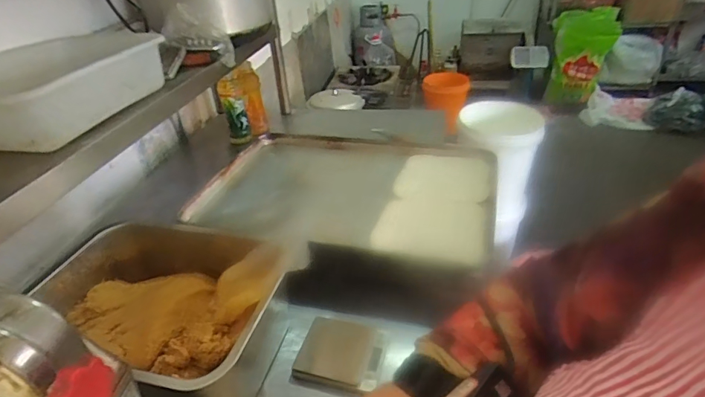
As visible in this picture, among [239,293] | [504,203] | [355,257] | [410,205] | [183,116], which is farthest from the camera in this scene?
[504,203]

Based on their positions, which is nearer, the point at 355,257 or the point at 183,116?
the point at 355,257

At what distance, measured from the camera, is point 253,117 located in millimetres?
1284

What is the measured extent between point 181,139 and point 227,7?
1.646 ft

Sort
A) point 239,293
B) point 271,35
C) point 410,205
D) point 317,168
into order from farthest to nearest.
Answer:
point 271,35, point 317,168, point 410,205, point 239,293

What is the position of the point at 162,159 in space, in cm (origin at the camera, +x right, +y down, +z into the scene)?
(-56.7, -11.7, 127.5)

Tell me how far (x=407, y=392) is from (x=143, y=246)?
581mm

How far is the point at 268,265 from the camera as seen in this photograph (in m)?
0.617

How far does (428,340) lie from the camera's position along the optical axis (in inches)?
14.19

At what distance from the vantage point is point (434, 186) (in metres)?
0.884

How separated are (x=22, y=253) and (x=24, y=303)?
26.63 inches

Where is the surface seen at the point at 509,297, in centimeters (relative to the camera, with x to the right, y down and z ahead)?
(13.2, 8.3, 35.9)

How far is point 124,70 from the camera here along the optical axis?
708 mm

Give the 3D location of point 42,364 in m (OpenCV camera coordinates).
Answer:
(-0.207, 0.111, 0.285)

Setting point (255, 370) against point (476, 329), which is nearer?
point (476, 329)

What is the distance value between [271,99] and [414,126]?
769 millimetres

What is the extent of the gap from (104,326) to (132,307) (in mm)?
42

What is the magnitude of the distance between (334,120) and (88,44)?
74.5 cm

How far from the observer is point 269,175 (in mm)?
995

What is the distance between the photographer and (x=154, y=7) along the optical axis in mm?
1016

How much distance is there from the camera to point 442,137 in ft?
4.981

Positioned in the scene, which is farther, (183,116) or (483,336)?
(183,116)

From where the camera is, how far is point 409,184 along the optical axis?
2.939 feet
